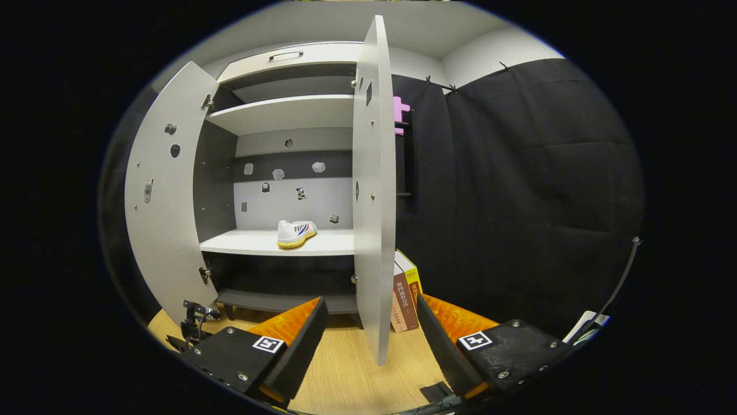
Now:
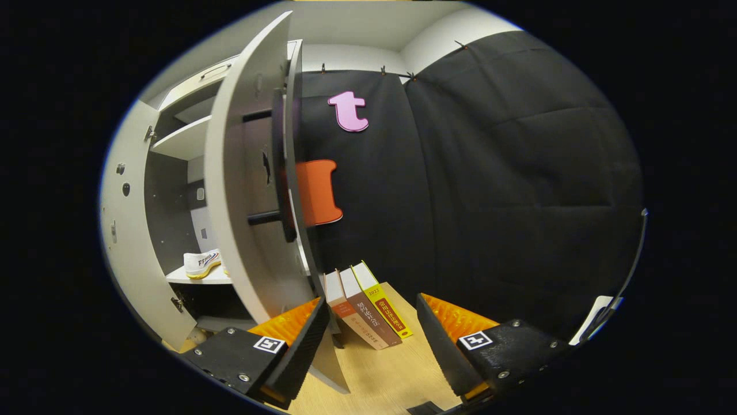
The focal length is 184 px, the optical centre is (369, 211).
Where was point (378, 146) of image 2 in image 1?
[417, 152]
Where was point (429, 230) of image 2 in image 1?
[450, 233]
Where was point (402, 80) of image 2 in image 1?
[444, 92]
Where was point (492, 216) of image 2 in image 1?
[508, 228]
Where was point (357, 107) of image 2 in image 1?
[403, 112]
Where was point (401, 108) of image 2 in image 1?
[441, 118]
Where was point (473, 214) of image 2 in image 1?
[491, 224]
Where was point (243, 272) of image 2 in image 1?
[394, 230]
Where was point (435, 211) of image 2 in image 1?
[457, 217]
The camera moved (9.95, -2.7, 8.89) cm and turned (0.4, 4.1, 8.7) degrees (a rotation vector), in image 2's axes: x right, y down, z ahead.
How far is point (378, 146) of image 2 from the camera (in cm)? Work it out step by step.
Match in image 1: (417, 152)
Lens distortion: too large to triangulate
Depth by eye ≈ 89.0 cm
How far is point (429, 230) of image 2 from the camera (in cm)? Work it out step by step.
Match in image 1: (450, 233)
Lens distortion: small
Corrected for the turn = (450, 233) rotated by (-0.4, -4.1, -8.7) degrees = (437, 222)
Parallax in x = 437 − 429 = 8 px, too small to triangulate
Depth by eye ≈ 96.6 cm
